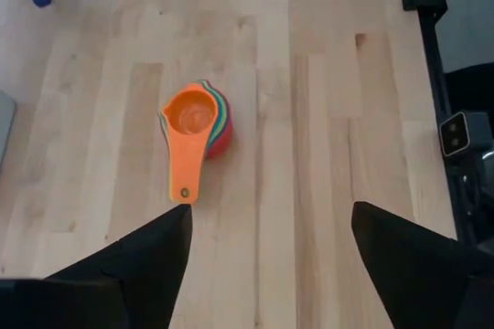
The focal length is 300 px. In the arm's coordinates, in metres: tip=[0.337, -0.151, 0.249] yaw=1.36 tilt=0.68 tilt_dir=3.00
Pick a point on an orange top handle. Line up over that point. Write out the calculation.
Orange top handle: pixel (190, 112)
Where the gripper would land: (267, 252)
Error right in the picture ≈ -0.088 m
Error up in the picture ≈ 0.157 m
Picture right, in the arm's axes = (cos(yaw), sin(yaw)) = (cos(1.36), sin(1.36)) = (0.209, 0.978)
Picture up, in the arm's axes = (-sin(yaw), cos(yaw)) = (-0.978, 0.209)
Move = error right * picture right + error up * picture up = -0.088 * (0.209, 0.978) + 0.157 * (-0.978, 0.209) = (-0.172, -0.053) m
Goal = tip + move = (0.337, -0.151) + (-0.172, -0.053) = (0.165, -0.204) m
Length of the move = sqrt((-0.172)^2 + (-0.053)^2) = 0.180 m
Lined up before the move (within 0.02 m)? 0.180 >= 0.02, so no
